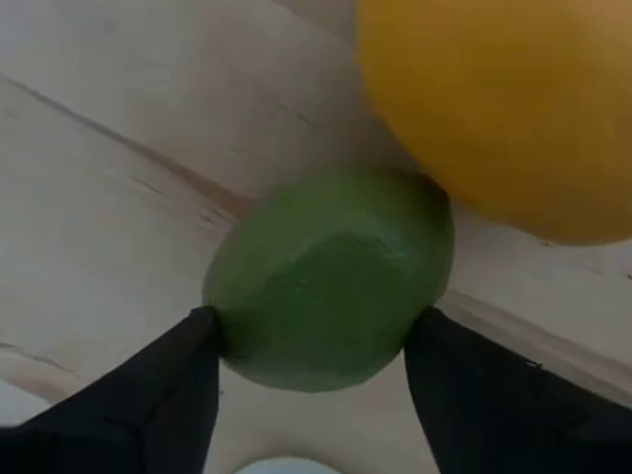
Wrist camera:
Ignore everything else; how wide is the dark green fruit located at (330, 277)?
4.1 cm
From the camera's point of view, which is nearer: the dark green fruit located at (330, 277) or the yellow-orange fruit located at (553, 89)?
The yellow-orange fruit
